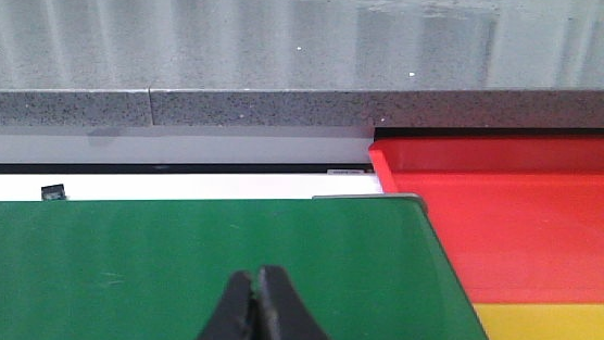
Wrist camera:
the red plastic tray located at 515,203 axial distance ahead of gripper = 350 millimetres
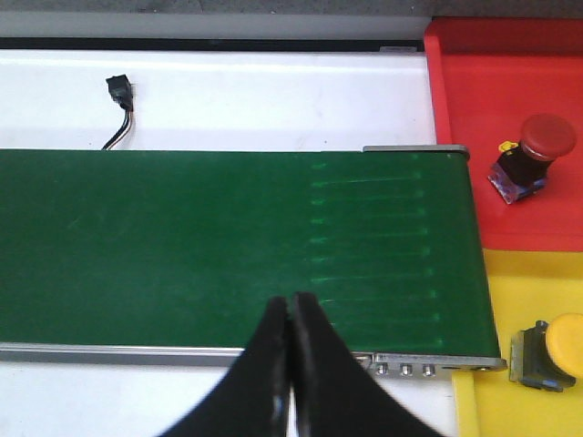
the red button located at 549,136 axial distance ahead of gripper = 231 millimetres
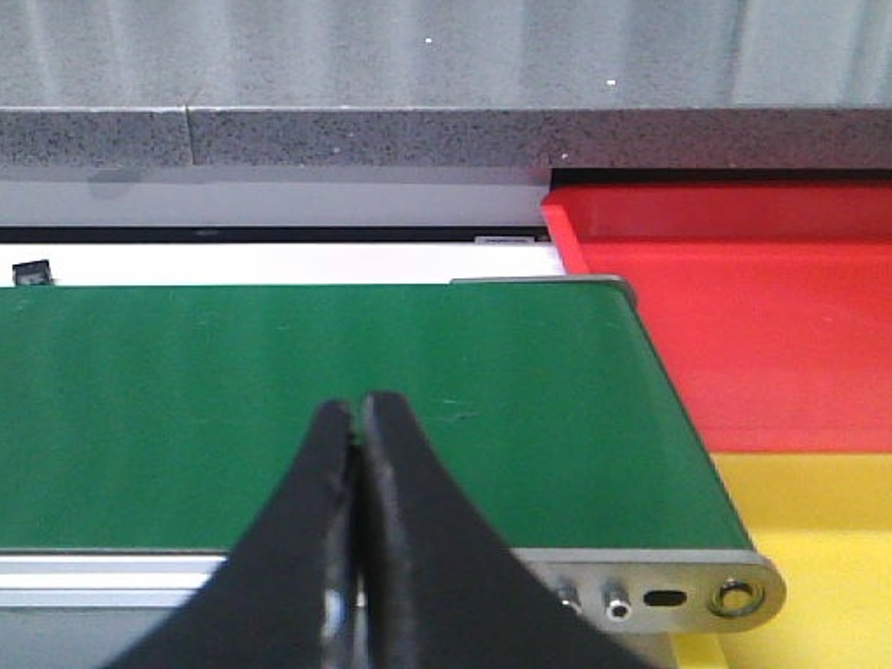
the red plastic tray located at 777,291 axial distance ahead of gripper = 350 millimetres
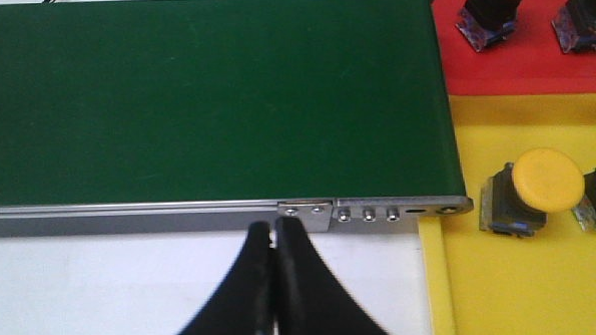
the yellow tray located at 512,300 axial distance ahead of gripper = 165 millimetres
